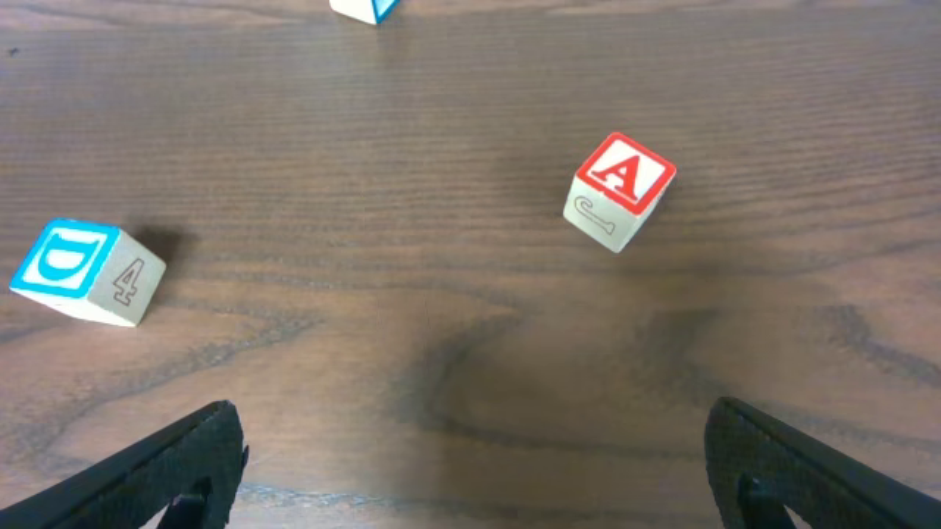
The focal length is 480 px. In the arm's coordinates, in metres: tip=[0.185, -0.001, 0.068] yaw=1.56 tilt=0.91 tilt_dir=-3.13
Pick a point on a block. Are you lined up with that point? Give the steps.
Block: pixel (90, 272)
Where the gripper would land if it went straight down: (471, 469)
Offset right in the image ≈ -0.136 m
Offset up in the image ≈ 0.061 m
Image right, in the arm's axes = (cos(yaw), sin(yaw)) = (cos(1.56), sin(1.56)) = (0.011, 1.000)
Image up, in the arm's axes = (-sin(yaw), cos(yaw)) = (-1.000, 0.011)
Move = offset right * image right + offset up * image up = -0.136 * (0.011, 1.000) + 0.061 * (-1.000, 0.011) = (-0.062, -0.135) m
Target = tip + move = (0.185, -0.001) + (-0.062, -0.135) = (0.123, -0.136) m
Length of the move = sqrt((-0.062)^2 + (-0.135)^2) = 0.149 m
Lined up (within 0.02 m)? 0.149 >= 0.02, so no
